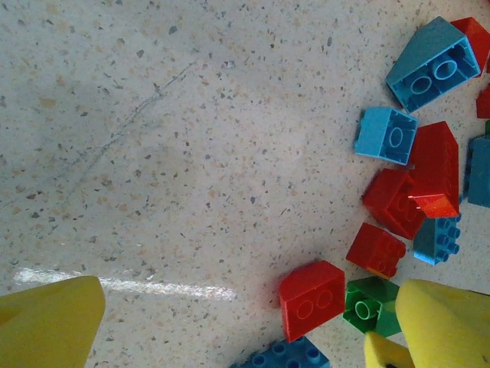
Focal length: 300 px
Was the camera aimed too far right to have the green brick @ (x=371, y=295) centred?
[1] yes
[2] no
2

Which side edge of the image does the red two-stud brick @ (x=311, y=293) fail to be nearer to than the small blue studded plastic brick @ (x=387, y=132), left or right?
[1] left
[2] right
2

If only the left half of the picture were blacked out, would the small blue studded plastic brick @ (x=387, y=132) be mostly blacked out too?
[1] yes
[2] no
2

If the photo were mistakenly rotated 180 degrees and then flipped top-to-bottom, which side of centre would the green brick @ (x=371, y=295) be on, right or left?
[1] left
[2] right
1

